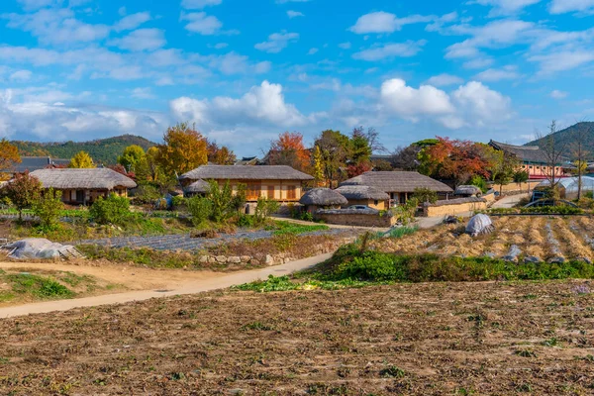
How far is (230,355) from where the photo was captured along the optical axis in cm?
721

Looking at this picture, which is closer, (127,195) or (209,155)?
(127,195)

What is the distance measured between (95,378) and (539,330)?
242 inches

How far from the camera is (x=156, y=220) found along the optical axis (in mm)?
25344

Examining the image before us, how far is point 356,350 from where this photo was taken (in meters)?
7.31

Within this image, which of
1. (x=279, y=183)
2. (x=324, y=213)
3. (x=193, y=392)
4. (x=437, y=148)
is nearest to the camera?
(x=193, y=392)

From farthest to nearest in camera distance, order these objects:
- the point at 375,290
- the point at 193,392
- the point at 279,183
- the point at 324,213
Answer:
the point at 279,183 > the point at 324,213 > the point at 375,290 > the point at 193,392

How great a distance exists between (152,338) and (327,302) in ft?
12.2

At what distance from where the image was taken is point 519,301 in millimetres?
10367

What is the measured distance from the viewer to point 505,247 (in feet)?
65.5

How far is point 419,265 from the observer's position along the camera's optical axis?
14031 millimetres

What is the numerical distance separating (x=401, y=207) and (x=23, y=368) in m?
28.5

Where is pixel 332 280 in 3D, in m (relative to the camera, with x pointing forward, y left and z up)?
(14.38, -0.91, -2.15)

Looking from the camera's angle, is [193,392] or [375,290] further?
[375,290]

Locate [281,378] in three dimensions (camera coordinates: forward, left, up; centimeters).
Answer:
(622, 17, -204)

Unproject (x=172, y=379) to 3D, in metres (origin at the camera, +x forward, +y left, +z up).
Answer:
(6.26, 1.41, -2.06)

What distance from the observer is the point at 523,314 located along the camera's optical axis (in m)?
9.21

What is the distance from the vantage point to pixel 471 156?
5331cm

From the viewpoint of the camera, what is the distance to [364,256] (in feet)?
50.0

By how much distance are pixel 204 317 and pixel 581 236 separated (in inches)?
777

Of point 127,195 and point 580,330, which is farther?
point 127,195

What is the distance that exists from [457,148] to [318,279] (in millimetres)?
42813

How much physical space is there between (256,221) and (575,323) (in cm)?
1966
